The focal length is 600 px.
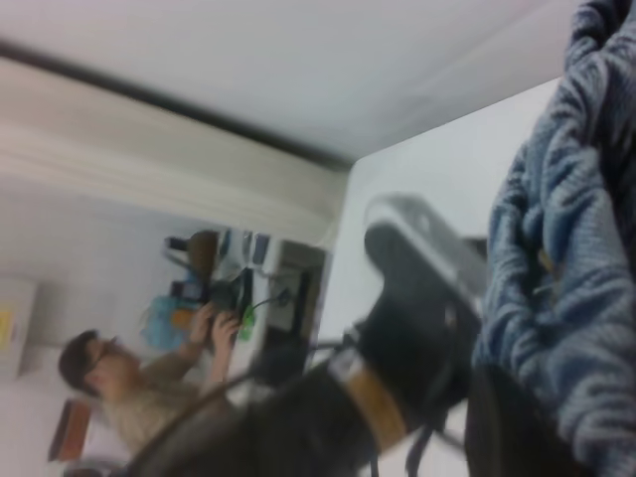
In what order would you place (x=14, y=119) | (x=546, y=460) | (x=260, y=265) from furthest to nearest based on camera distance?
(x=260, y=265)
(x=14, y=119)
(x=546, y=460)

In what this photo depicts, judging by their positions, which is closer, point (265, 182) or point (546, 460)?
point (546, 460)

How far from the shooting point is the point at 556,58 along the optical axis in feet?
1.935

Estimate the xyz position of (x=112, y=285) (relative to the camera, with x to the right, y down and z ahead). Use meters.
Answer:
(-0.784, 0.166, 2.381)

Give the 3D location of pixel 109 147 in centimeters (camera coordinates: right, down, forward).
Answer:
(-27.3, -12.9, 81.8)

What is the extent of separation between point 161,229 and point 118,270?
0.232m

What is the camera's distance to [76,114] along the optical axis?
79.8 cm

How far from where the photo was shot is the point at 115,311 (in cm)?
240.9

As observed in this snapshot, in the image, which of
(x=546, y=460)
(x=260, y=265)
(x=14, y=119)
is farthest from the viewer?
(x=260, y=265)

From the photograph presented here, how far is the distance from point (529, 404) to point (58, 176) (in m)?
0.827

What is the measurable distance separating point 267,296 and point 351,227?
692mm

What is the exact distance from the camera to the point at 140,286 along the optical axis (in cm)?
240.6

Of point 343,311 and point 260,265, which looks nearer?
point 343,311

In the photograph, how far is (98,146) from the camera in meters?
0.813

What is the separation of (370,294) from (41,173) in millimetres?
469

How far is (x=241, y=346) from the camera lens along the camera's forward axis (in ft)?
5.348

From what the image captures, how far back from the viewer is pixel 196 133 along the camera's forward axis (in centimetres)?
88.1

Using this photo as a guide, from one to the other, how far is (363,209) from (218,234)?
1.418m

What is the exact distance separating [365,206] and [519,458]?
2.592 ft

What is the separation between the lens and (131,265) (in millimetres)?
2381

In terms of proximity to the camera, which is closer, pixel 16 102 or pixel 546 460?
pixel 546 460

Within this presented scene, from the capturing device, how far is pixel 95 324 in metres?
2.403

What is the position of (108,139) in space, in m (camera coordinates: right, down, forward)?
(-0.273, -0.140, 0.816)
